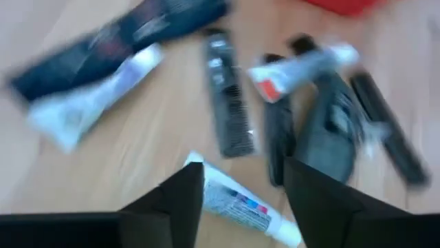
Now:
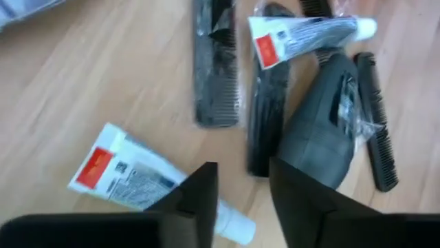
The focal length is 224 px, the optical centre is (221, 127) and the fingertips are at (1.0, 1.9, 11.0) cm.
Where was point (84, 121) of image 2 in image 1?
[148, 163]
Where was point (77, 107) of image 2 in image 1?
[143, 153]
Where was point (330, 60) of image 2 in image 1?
[323, 84]
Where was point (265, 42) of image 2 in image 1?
[265, 83]
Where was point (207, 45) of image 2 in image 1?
[222, 98]
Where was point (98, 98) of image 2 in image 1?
[155, 146]
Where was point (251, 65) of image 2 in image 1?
[260, 107]
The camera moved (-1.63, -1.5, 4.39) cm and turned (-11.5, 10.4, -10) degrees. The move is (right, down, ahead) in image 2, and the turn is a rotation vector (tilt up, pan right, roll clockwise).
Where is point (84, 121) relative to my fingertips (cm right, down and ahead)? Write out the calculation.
Match in image 1: (148, 163)
Lens distortion: small
Without the rotation = (148, 163) rotated by (11.5, -10.4, 10) degrees = (99, 101)
Parallax in y = 101 - 121 = -20 px
Pixels from centre = 101 - 127 = -26 px
Depth = (focal length * move down - pixels from centre * move ahead) / parallax = (224 * (-1.5) - (-26) * 4.39) / (-20) = (-336 - (-114.14)) / (-20) = -221.86 / (-20) = 11.1 cm
Right of the camera = (x - centre x) * depth / focal length = (84 - 221) * 11.1 / 224 = -6.8 cm
Down from the camera = (y - centre y) * depth / focal length = (121 - 127) * 11.1 / 224 = -0.3 cm
From the fingertips = (right, down, depth) - fingertips = (-6.8, -0.3, 11.1) - (1.0, 1.9, 11.0) = (-7.8, -2.2, 0.1) cm
Between the fingers? no
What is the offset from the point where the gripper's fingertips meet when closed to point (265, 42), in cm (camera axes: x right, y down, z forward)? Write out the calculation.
Match in image 1: (265, 83)
Lens distortion: small
Without the rotation = (265, 83) rotated by (11.5, -10.4, 10) degrees = (236, 41)
Parallax in x = 236 - 265 = -29 px
Pixels from centre = 236 - 221 = 15 px
Depth = (focal length * move right - pixels from centre * move ahead) / parallax = (224 * (-1.63) - 15 * 4.39) / (-29) = (-365.12 - 65.85) / (-29) = -430.97 / (-29) = 14.9 cm
Right of the camera = (x - centre x) * depth / focal length = (265 - 221) * 14.9 / 224 = 2.9 cm
Down from the camera = (y - centre y) * depth / focal length = (42 - 127) * 14.9 / 224 = -5.7 cm
From the fingertips = (right, down, depth) - fingertips = (2.9, -5.7, 14.9) - (1.0, 1.9, 11.0) = (1.9, -7.6, 3.9) cm
Between the fingers? no
